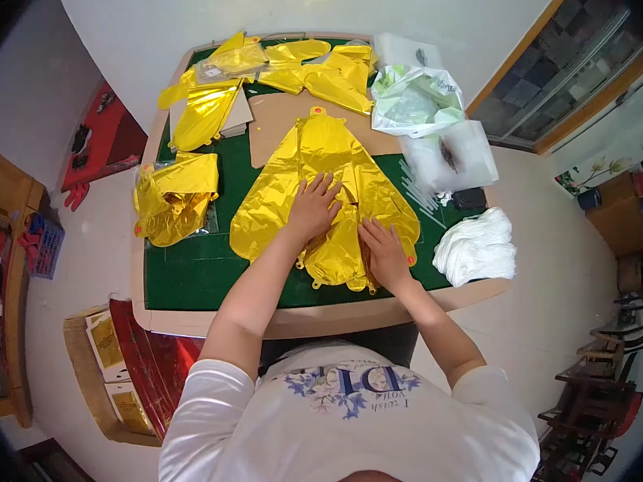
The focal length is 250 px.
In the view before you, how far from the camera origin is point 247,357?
27.5 centimetres

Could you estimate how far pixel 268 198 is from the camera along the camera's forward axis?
0.505 m

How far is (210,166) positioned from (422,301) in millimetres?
498

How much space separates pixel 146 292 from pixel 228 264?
0.692ft

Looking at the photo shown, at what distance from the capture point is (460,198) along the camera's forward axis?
53.6 centimetres

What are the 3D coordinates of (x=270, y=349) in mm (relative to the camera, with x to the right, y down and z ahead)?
(-119, 249, 518)

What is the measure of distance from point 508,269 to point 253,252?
2.035 ft

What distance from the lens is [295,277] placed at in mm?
473

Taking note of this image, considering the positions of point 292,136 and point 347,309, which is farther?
point 292,136

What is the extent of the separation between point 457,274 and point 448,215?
0.154 metres

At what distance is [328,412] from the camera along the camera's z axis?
0.753ft

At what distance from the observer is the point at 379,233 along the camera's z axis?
469mm

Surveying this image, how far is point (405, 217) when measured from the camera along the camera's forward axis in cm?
52.1

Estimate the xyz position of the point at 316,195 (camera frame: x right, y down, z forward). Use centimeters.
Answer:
(-1.0, -8.7, 46.9)

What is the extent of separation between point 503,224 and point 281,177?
1.874 feet

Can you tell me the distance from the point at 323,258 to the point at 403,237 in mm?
180

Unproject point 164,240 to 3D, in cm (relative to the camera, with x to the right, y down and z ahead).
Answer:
(-33.0, 0.1, 44.2)

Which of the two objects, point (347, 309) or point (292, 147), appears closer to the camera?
point (347, 309)

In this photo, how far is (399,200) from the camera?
53.0 centimetres

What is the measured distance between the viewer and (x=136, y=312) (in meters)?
0.419
